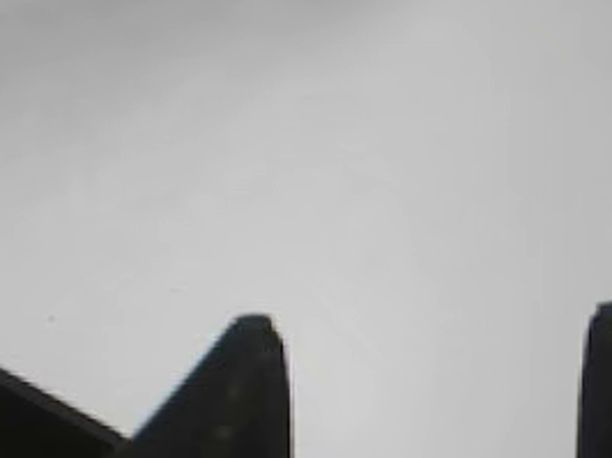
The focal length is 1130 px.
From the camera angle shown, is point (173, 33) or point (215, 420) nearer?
point (215, 420)

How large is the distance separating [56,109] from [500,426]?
20.8 cm

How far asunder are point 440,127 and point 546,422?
0.126 metres

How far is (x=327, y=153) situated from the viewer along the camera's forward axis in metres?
0.423

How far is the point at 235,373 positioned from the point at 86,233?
0.313 m

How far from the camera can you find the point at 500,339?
0.373 meters

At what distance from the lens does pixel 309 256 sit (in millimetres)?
397

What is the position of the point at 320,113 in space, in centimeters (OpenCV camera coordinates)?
(0.6, -4.4, 43.4)

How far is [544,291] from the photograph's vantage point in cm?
38.3

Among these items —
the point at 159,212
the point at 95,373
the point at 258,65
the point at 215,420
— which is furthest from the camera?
the point at 258,65

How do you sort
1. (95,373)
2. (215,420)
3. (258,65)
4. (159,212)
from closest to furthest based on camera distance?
(215,420), (95,373), (159,212), (258,65)

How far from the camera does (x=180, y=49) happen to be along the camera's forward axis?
457 mm

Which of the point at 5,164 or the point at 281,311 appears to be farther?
the point at 5,164

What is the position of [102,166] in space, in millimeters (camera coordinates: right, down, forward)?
(-73, -23, 425)

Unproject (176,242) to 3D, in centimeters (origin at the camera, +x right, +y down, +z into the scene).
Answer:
(-4.5, 0.5, 40.4)

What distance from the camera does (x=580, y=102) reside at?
43.1 centimetres

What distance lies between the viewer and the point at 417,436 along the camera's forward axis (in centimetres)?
35.6

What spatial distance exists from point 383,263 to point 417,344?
3.4 cm

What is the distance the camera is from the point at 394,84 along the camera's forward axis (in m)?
0.441

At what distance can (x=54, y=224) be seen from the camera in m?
0.412

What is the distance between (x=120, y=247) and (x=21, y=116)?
0.074 meters

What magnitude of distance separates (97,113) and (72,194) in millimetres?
38

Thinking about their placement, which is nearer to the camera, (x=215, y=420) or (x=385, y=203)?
(x=215, y=420)
